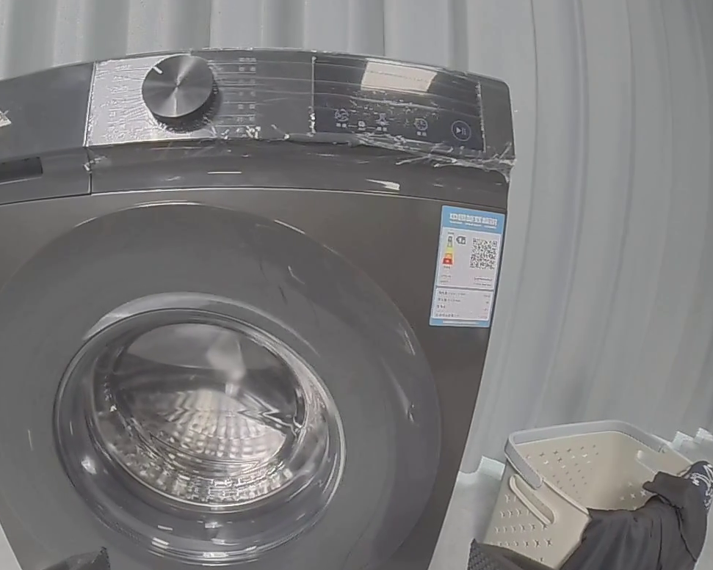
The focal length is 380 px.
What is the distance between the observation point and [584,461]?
0.750 metres

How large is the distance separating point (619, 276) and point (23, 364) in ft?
4.854

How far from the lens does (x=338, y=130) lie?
0.313m

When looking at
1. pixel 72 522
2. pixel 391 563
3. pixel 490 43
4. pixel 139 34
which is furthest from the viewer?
pixel 490 43

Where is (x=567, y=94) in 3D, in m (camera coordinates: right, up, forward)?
(0.582, 0.531, 0.973)

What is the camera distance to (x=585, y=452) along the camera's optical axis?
2.444 feet

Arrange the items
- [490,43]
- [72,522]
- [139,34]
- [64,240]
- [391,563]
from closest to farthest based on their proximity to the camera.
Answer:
[64,240] → [72,522] → [391,563] → [139,34] → [490,43]

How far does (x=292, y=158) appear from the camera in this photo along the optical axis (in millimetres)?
311

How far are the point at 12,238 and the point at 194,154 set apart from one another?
19.1 cm

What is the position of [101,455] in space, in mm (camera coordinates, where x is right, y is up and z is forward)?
(-301, -196, 358)

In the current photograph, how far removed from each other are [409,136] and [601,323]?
1.060 meters

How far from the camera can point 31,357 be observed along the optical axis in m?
0.264

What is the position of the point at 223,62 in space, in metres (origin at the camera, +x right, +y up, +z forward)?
(-0.102, 0.192, 0.294)

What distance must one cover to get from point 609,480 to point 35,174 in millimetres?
1137

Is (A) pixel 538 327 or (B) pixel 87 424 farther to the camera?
(A) pixel 538 327

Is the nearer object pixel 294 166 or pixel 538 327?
pixel 294 166

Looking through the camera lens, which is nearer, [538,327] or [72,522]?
[72,522]

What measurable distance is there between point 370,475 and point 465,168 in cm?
30.0

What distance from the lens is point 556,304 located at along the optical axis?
1.035 metres

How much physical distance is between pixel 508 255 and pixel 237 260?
0.846 meters

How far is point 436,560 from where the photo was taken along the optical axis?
0.730 m

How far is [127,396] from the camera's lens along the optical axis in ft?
1.231

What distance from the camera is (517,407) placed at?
1.095m
